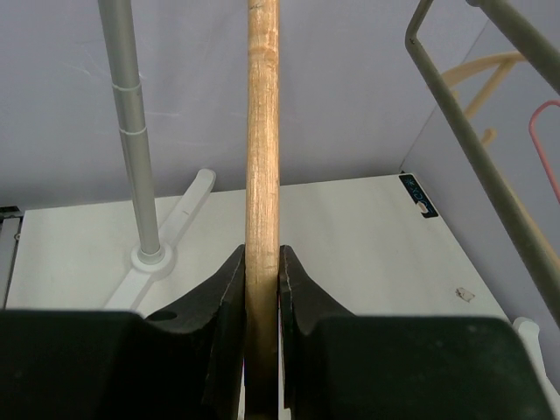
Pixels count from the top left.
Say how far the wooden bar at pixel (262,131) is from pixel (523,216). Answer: approximately 152 millimetres
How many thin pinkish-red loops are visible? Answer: There is one, partly in view.
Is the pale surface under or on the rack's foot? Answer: Under
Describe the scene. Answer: Black gripper jaws hold an upright wooden stick in front of a pale, flat surface. Grey metal tubes of a rack stand on the left and slant across the right, with a beige curved piece and a thin pinkish-red loop at the right edge. Plain grey walls are behind.
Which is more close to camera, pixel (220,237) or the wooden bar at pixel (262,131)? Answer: the wooden bar at pixel (262,131)
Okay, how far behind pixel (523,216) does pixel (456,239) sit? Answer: approximately 452 millimetres
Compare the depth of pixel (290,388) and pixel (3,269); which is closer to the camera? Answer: pixel (290,388)
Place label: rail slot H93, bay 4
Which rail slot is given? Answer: Rail slot H93
